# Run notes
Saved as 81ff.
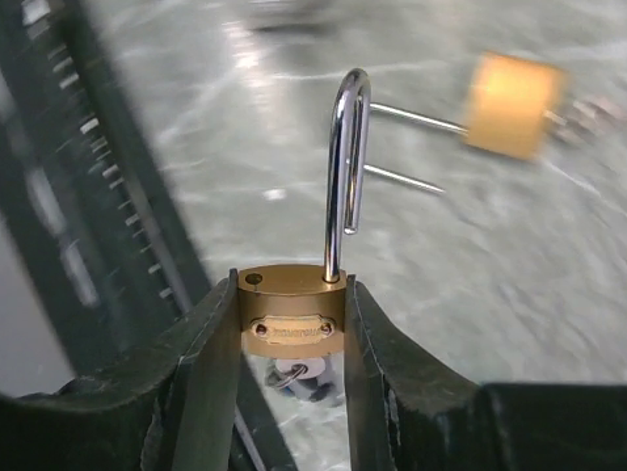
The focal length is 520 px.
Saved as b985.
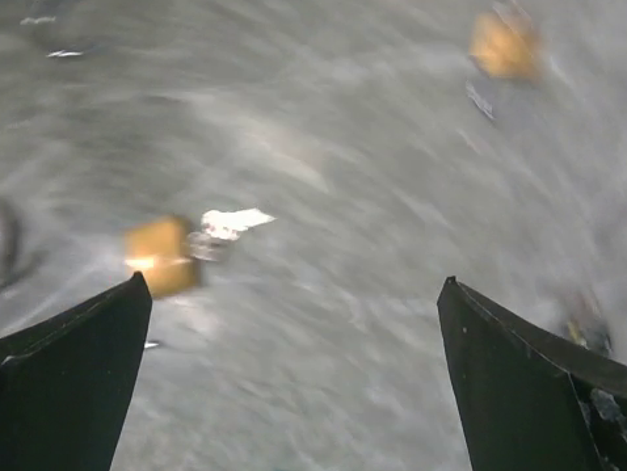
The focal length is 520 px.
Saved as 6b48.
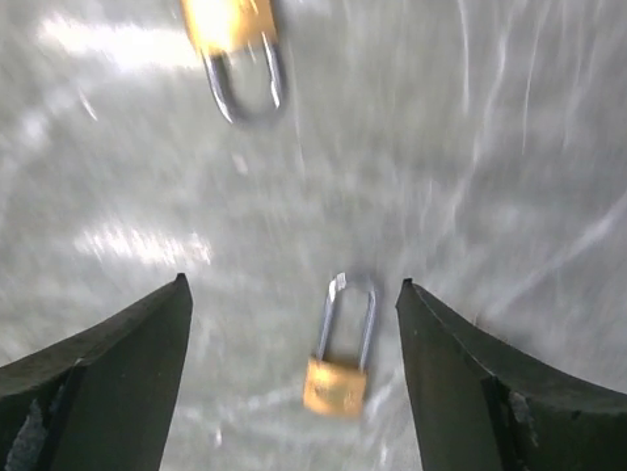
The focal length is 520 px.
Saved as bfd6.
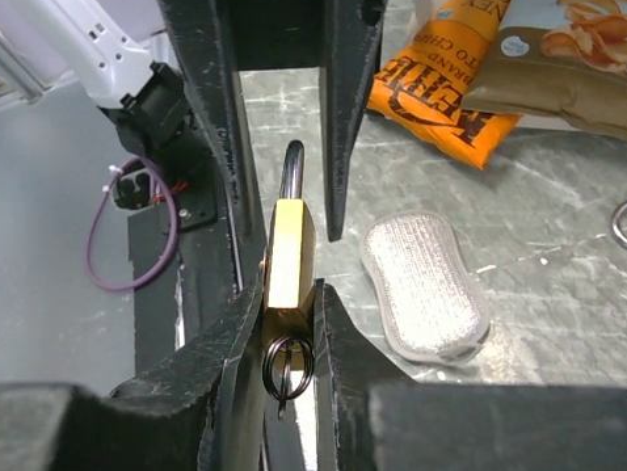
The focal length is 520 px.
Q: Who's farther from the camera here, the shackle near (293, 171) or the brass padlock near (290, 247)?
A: the shackle
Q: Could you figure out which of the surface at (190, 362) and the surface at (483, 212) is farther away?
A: the surface at (483, 212)
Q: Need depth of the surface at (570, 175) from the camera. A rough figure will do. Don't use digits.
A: fifty-one centimetres
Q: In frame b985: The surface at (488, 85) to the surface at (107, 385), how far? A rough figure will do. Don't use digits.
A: thirty-four centimetres
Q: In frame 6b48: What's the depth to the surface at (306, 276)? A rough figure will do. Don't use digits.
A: twenty-five centimetres
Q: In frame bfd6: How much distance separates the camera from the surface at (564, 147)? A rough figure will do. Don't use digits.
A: fifty-three centimetres
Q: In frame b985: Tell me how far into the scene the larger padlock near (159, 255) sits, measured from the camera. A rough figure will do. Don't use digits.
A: thirty-nine centimetres
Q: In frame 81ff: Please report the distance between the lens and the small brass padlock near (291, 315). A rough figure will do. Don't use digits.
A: fourteen centimetres
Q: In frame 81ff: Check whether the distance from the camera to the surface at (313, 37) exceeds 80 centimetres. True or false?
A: false
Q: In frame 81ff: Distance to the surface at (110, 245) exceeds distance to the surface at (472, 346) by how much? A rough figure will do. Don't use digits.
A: five centimetres
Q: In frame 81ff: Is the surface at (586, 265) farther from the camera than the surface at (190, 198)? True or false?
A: false
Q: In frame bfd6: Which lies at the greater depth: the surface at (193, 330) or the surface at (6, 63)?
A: the surface at (6, 63)
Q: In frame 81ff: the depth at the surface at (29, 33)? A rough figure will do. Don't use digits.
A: forty centimetres
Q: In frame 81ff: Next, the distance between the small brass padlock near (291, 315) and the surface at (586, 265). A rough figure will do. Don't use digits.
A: twenty-six centimetres
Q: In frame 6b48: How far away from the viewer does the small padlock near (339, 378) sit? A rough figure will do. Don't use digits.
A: twenty-five centimetres
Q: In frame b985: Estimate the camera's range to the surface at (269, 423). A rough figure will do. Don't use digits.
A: thirty-nine centimetres
